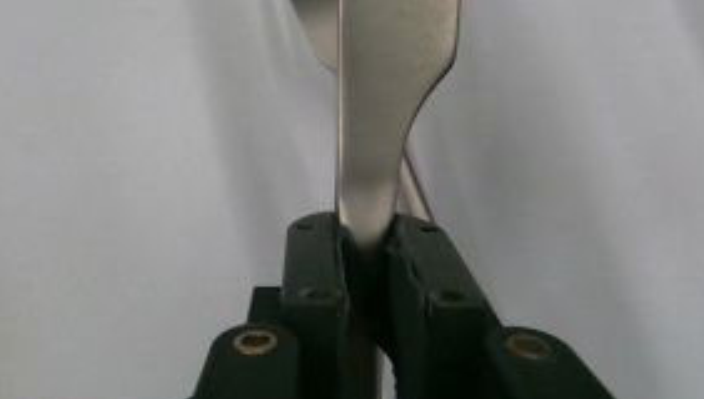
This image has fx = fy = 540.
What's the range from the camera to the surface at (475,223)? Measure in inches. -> 6.2 in
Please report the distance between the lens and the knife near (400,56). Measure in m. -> 0.094 m
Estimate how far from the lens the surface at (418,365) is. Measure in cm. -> 7.6 cm
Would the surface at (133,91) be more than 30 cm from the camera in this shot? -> no
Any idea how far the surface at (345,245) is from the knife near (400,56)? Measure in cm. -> 3.4 cm
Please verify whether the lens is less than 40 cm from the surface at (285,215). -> yes
